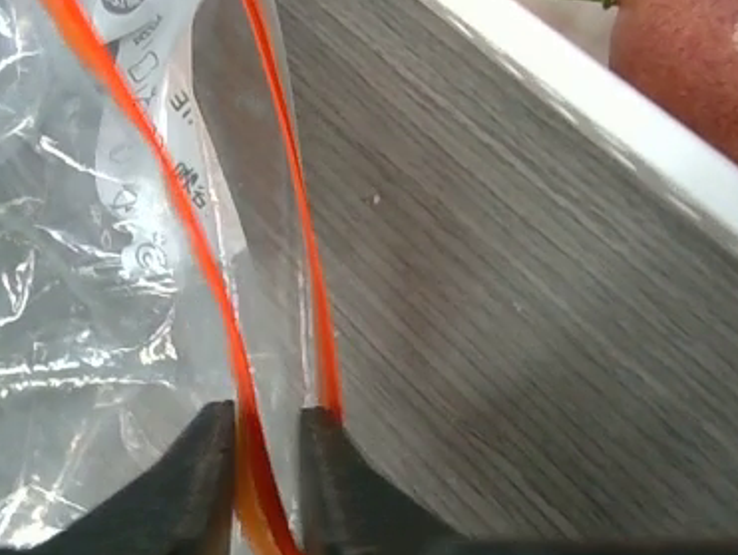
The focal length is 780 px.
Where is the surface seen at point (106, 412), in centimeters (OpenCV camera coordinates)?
(-7.8, 4.0, 22.3)

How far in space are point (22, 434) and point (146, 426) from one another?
49 mm

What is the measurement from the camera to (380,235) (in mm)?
198

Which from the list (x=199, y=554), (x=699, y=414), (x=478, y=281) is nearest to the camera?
(x=199, y=554)

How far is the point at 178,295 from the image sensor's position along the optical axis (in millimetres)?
218

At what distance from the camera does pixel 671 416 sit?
16.9 centimetres

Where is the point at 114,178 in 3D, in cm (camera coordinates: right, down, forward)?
(-7.7, -3.0, 23.1)

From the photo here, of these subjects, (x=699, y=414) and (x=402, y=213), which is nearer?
(x=699, y=414)

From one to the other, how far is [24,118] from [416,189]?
0.453 ft

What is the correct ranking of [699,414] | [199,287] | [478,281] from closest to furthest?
[699,414]
[478,281]
[199,287]

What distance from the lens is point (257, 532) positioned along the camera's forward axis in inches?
5.48

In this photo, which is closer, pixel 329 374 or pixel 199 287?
pixel 329 374

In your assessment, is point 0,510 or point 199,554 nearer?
point 199,554

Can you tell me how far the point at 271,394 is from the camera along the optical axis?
202 mm

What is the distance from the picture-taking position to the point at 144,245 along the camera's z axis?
224 mm

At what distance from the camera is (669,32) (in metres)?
0.13

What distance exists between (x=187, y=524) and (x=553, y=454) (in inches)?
4.37

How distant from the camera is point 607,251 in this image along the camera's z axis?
17.8 cm

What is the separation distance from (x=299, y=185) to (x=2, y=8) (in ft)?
0.45

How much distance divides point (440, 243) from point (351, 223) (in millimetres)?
24

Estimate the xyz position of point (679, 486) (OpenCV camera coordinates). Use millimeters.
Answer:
(64, 43, 167)

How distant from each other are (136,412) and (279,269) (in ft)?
0.20

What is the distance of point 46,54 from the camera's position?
0.25 metres
